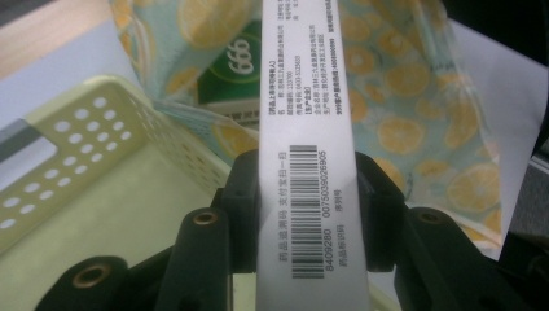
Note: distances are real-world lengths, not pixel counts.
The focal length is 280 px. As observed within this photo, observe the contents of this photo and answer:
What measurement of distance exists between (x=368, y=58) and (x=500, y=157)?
0.611 feet

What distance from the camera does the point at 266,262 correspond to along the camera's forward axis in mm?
64

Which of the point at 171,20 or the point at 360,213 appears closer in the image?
the point at 360,213

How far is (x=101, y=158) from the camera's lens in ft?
0.793

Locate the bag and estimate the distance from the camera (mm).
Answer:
[416,130], 310 mm

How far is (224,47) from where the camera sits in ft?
0.755

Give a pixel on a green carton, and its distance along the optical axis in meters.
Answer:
(236,78), 0.221 meters

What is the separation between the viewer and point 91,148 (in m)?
0.228

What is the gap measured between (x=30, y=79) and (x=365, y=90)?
1.214 feet

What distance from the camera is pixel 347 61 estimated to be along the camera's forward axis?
13.67 inches

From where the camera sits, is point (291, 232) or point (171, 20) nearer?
point (291, 232)

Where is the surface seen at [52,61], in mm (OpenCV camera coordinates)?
(-247, -105, 311)

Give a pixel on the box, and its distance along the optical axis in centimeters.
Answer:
[307,161], 7.3 centimeters

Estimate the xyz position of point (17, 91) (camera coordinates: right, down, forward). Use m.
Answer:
(-0.266, -0.066, 0.289)

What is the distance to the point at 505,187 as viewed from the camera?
291 millimetres

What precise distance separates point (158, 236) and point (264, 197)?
198mm

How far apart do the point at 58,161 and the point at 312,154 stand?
0.732 ft

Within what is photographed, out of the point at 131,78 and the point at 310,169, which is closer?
the point at 310,169

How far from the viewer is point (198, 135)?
7.51 inches

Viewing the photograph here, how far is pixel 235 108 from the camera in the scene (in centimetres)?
21.6

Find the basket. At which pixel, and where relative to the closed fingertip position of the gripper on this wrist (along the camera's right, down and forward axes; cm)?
(97, 144), offset (-15.6, -1.5, 11.8)
